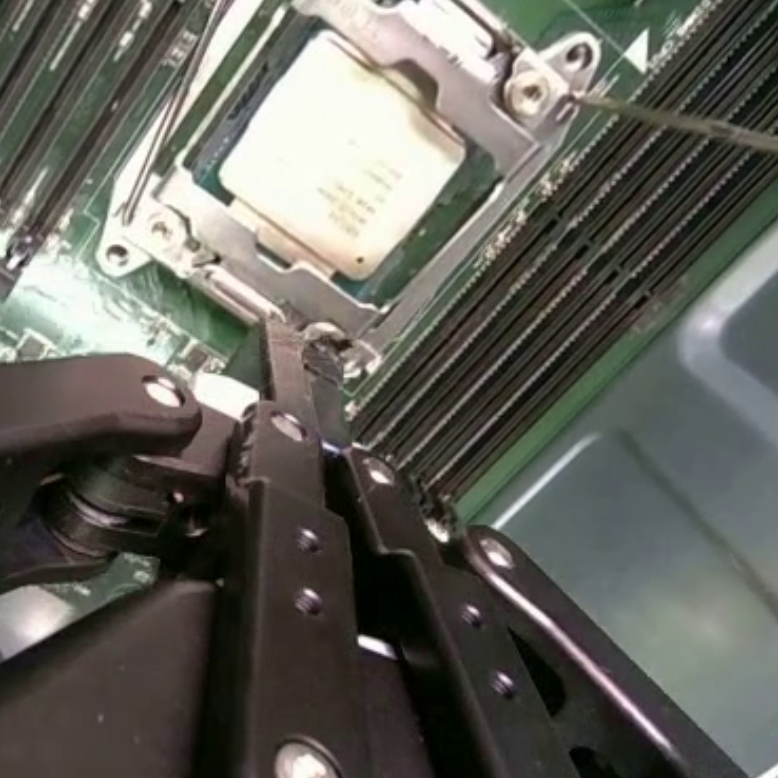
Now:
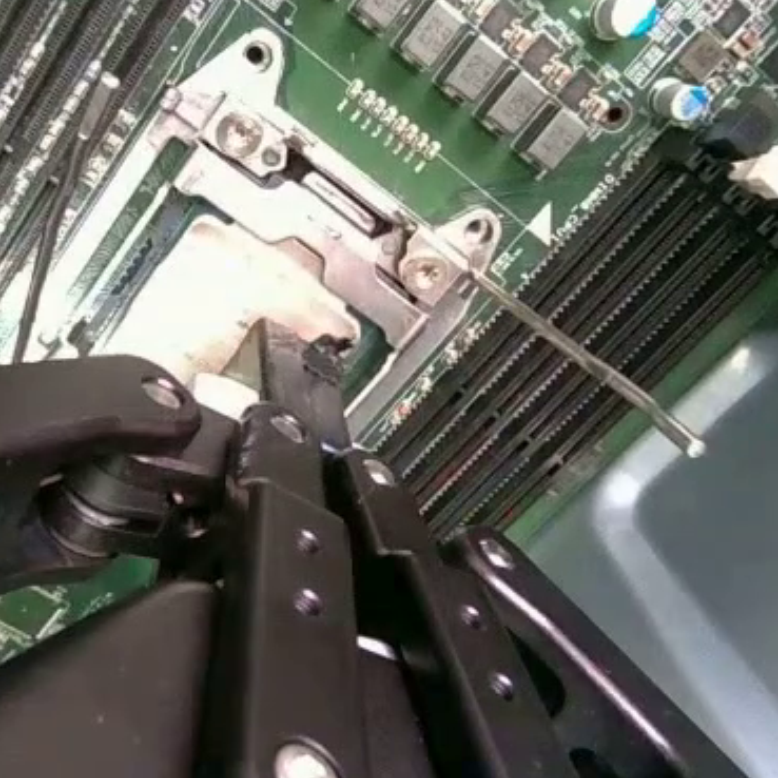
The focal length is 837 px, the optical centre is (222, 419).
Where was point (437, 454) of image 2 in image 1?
[529, 287]
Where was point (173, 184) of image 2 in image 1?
[292, 5]
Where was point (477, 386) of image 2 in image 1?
[571, 215]
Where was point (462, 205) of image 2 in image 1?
[564, 30]
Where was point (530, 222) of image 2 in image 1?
[627, 49]
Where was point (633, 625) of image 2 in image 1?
[728, 430]
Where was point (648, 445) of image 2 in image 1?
[731, 281]
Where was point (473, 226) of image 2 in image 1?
[573, 53]
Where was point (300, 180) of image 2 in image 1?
out of view
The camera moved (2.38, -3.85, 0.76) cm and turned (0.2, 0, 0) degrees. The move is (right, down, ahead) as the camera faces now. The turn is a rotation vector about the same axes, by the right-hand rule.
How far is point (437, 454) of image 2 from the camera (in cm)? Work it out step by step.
Match in image 1: (529, 287)
Lens distortion: small
Corrected for the turn = (529, 287) rotated by (-0.2, 0, 0) degrees = (529, 290)
Disparity in y = 290 - 454 = -164 px
Pixels from centre = 290 - 419 = -129 px
Depth = (focal length * move down - pixels from centre * move ahead) / disparity = (837 * (-3.85) - (-129) * 0.76) / (-164) = (-3222.45 - (-98.04)) / (-164) = -3124.41 / (-164) = 19.1 cm
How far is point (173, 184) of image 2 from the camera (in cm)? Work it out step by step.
Match in image 1: (292, 5)
Lens distortion: small
Corrected for the turn = (292, 5) rotated by (-0.2, 0, 0) degrees = (292, 9)
Disparity in y = 9 - 184 = -175 px
Pixels from centre = 9 - 419 = -410 px
Depth = (focal length * move down - pixels from centre * move ahead) / disparity = (837 * (-3.85) - (-410) * 0.76) / (-175) = (-3222.45 - (-311.6)) / (-175) = -2910.85 / (-175) = 16.6 cm
